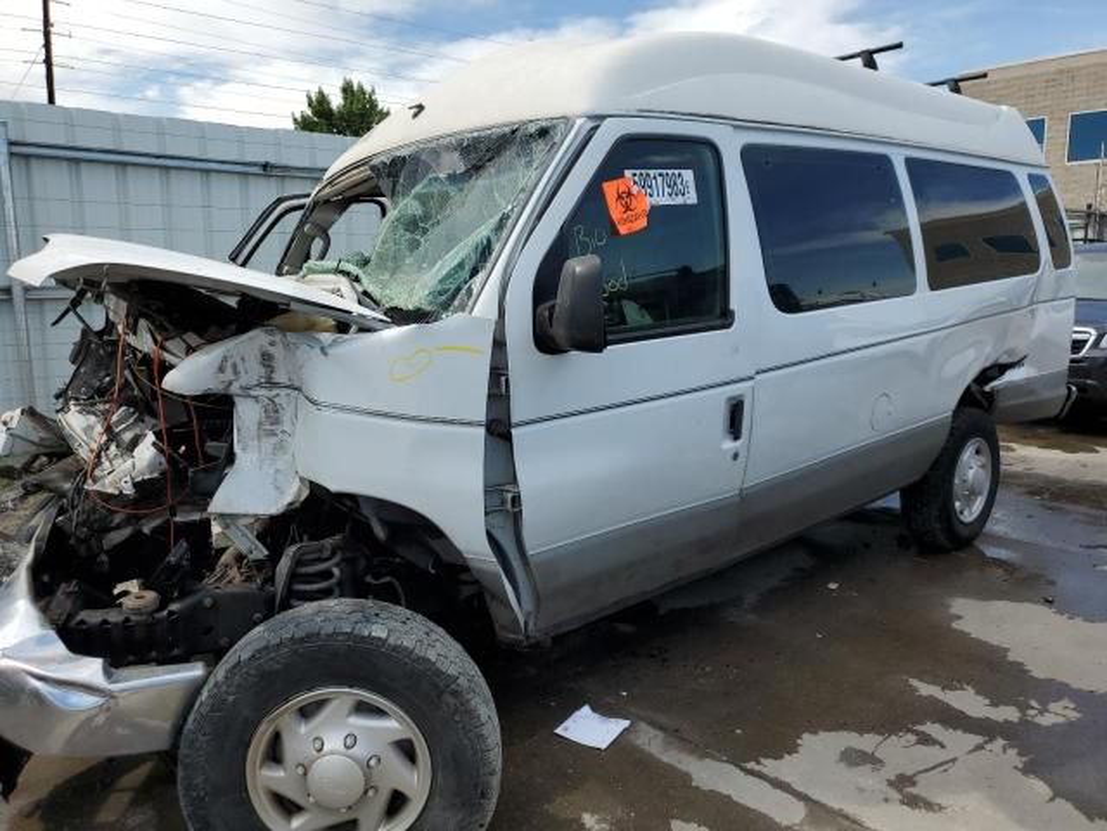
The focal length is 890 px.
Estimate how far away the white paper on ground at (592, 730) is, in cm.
337.3
